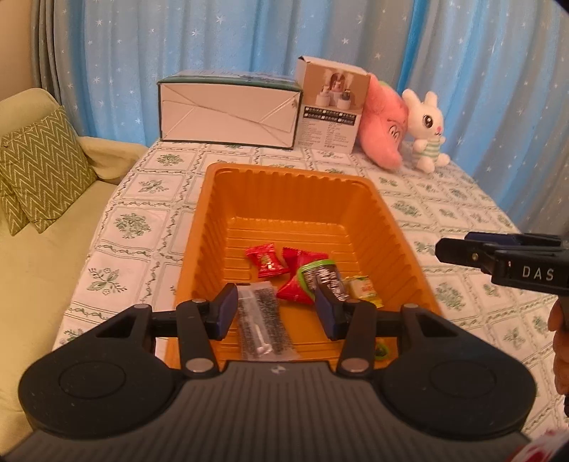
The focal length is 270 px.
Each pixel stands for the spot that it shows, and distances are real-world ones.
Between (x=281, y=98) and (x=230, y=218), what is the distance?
10.28 inches

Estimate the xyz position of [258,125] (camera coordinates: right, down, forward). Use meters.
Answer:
(-0.036, -0.189, 0.484)

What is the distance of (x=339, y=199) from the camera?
1.121 feet

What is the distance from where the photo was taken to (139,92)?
839 mm

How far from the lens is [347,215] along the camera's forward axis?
34.9 centimetres

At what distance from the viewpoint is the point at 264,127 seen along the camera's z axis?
1.598 ft

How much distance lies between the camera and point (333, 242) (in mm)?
333

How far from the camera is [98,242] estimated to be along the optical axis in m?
0.266

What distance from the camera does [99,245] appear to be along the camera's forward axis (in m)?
0.260

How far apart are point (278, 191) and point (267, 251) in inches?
3.39

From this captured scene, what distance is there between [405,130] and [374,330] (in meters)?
0.585

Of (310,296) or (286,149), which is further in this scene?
(286,149)

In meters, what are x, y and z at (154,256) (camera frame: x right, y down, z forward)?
(-0.137, 0.036, 0.271)

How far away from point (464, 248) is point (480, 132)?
2.795 feet

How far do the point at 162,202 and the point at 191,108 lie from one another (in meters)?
0.218

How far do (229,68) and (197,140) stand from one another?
0.396 meters

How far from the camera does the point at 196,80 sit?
0.424 meters

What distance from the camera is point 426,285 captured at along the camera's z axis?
208 mm

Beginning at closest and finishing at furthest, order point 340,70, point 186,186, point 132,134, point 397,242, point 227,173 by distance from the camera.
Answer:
point 397,242 → point 227,173 → point 186,186 → point 340,70 → point 132,134

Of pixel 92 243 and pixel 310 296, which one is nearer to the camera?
pixel 310 296

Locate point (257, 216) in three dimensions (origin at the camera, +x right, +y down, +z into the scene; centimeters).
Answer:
(-2.6, -1.1, 34.2)

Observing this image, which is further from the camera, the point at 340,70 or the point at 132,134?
the point at 132,134

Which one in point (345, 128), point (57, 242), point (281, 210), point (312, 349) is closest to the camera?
point (312, 349)
